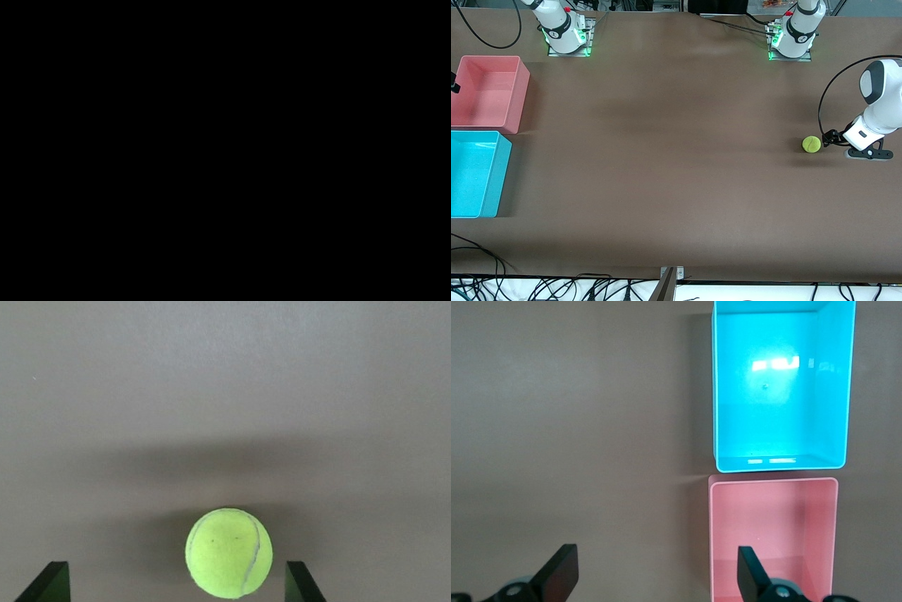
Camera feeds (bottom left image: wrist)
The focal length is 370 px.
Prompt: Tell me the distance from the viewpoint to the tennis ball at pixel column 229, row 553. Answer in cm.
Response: About 25.9 centimeters

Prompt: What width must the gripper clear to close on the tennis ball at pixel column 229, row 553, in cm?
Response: About 6.5 centimeters

